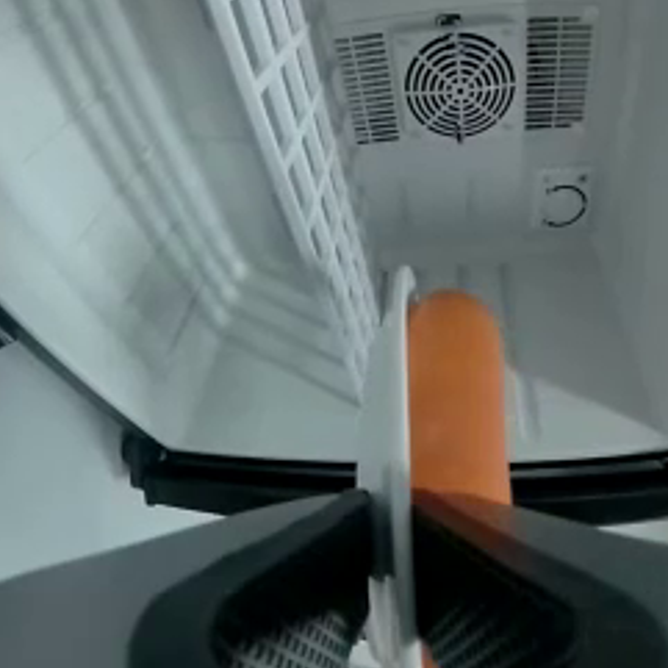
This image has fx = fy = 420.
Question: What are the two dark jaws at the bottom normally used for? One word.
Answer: Gripping

Question: How far should the jaws open to grab the round fan grille at (455,84) in centimetres? No need to be exact.
Answer: 9 centimetres

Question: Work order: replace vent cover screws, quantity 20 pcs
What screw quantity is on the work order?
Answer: The work order lists 20 pcs.

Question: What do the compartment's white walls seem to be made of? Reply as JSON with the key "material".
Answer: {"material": "plastic"}

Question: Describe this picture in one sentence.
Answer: A gripper holds a thin white object beside an orange rounded cylinder, in front of a white compartment with a lattice rack and a round vent.

Question: what depth is the round fan grille at (455,84) at
[centimetres] No need to be exact.
Answer: 31 centimetres

